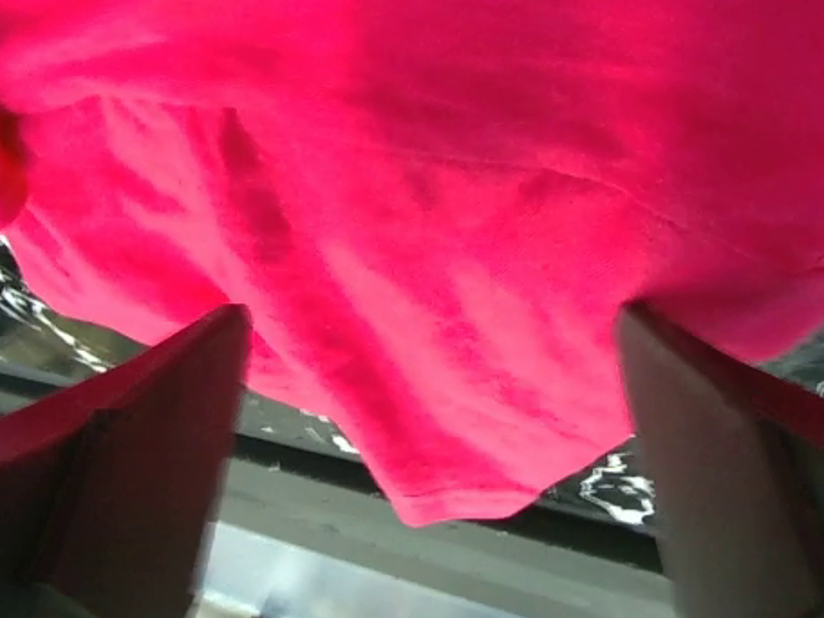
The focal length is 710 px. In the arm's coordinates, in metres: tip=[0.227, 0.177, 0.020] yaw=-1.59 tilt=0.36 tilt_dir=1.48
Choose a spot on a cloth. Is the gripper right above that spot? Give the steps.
Cloth: at (434, 76)
Where the gripper would land: (438, 303)
Error right in the image ≈ -0.003 m
Error up in the image ≈ 0.054 m
Image right, in the arm's axes = (cos(yaw), sin(yaw)) = (cos(-1.59), sin(-1.59)) = (-0.019, -1.000)
Image up, in the arm's axes = (-sin(yaw), cos(yaw)) = (1.000, -0.019)
Move = error right × image right + error up × image up = -0.003 × (-0.019, -1.000) + 0.054 × (1.000, -0.019) = (0.054, 0.002) m
Goal = tip + move = (0.227, 0.177) + (0.054, 0.002) = (0.281, 0.179) m
Length of the move = √(0.054² + 0.002²) = 0.054 m
Lined up (within 0.02 m)? 0.054 ≥ 0.02, so no
